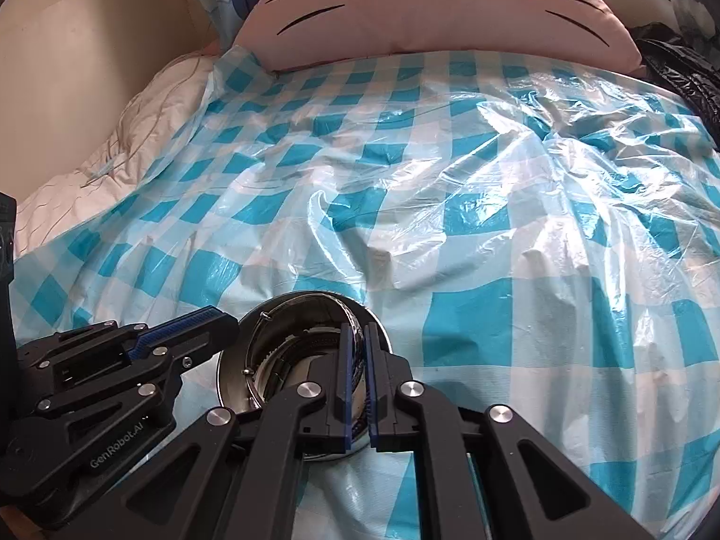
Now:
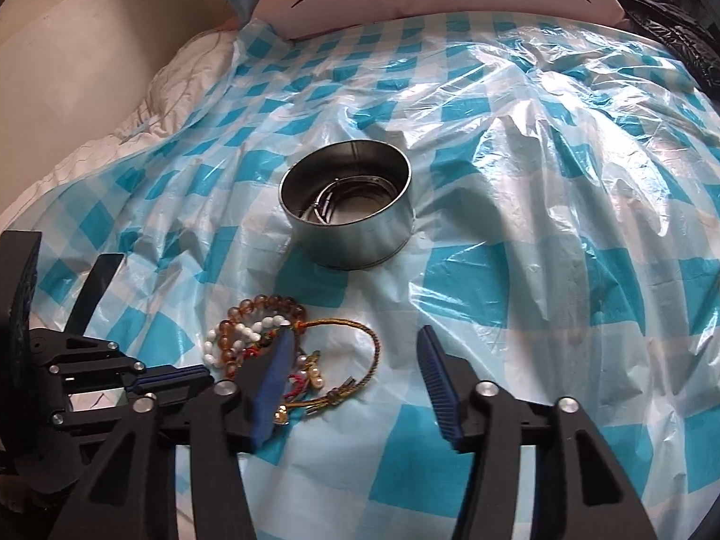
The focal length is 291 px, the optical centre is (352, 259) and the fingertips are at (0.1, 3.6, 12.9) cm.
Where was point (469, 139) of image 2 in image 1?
[480, 285]
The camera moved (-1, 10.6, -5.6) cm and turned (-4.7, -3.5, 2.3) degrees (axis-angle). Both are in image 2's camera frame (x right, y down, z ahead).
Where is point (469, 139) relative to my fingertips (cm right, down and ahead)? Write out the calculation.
Match in image 1: (480, 285)
Lens distortion: too large to triangulate
Estimated depth ≈ 22.7 cm
Right of the camera ≈ 10.3 cm
Down from the camera ≈ -10.6 cm
From the fingertips = (right, down, depth) - fingertips = (10.3, -10.6, 22.7) - (0.1, 3.6, 12.9) = (10.2, -14.2, 9.8) cm
If I closed now, would that point be between the fingertips? no
